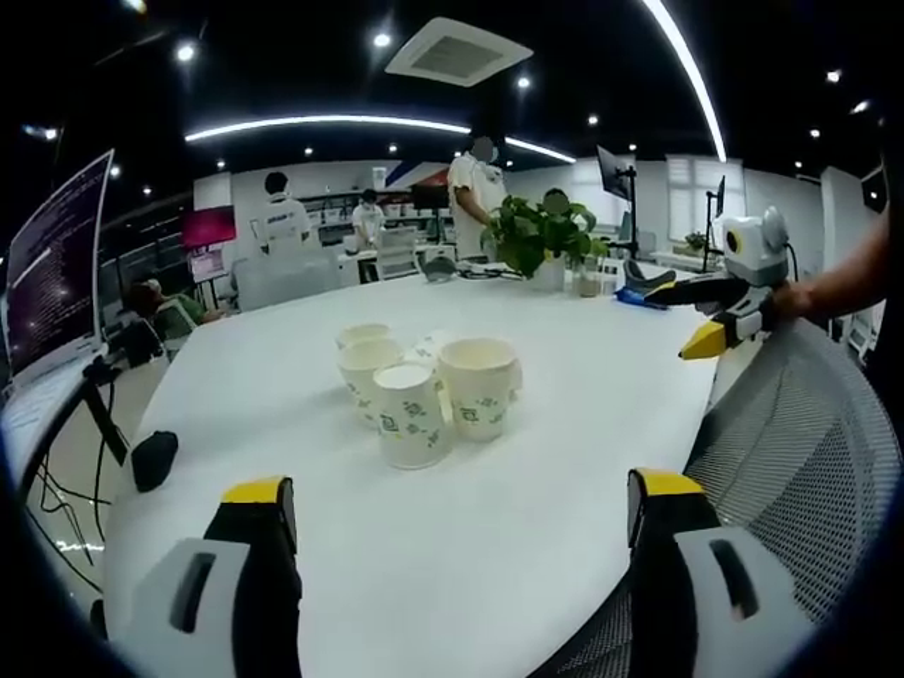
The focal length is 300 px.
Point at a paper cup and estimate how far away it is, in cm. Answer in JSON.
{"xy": [478, 373], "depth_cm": 25.3}
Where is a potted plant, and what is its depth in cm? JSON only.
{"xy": [534, 239], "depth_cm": 79.6}
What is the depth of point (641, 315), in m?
0.65
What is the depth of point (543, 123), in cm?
384.5
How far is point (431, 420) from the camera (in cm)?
25.4
